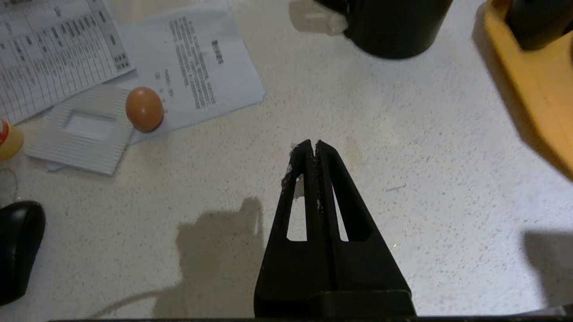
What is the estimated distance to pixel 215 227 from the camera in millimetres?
349

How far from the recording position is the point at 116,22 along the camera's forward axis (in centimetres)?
46.4

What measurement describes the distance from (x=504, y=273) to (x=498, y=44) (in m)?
0.293

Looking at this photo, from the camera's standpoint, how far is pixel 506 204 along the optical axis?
33.9 centimetres

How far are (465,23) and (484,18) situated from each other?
31 millimetres

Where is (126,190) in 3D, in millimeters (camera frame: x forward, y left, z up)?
(373, 210, -34)

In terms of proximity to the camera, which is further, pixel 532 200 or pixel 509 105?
pixel 509 105

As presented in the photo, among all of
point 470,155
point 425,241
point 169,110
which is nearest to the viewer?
point 425,241

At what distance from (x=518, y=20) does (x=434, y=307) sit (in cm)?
37.8

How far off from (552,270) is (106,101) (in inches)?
23.40

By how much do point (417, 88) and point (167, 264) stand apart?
398 mm

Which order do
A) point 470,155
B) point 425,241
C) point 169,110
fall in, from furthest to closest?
point 169,110 > point 470,155 > point 425,241

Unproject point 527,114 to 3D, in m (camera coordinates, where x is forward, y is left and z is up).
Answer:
(0.382, -0.317, 0.066)

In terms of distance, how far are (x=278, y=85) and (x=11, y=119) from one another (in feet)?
1.271

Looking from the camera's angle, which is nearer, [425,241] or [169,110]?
[425,241]

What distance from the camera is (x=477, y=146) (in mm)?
367

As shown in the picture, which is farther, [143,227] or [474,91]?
[474,91]

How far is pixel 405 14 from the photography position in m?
0.352

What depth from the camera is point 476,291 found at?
308 mm

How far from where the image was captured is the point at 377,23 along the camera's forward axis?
377 millimetres

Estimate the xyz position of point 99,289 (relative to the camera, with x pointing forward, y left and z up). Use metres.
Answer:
(0.331, 0.218, -0.144)

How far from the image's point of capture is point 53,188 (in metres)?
0.380

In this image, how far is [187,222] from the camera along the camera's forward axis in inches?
13.90
